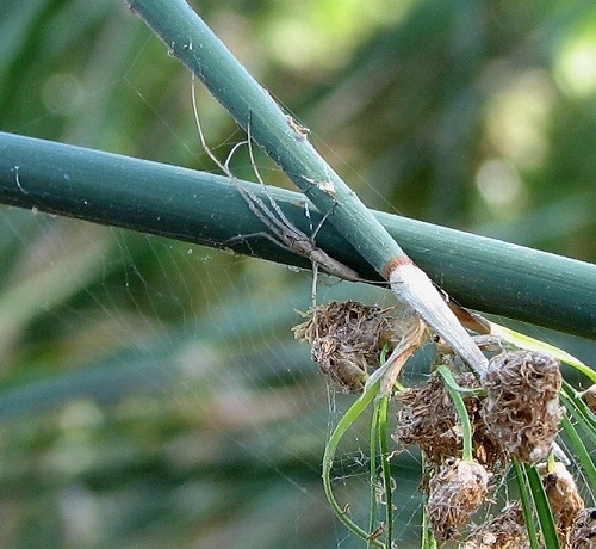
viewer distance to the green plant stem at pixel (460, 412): 0.183 metres
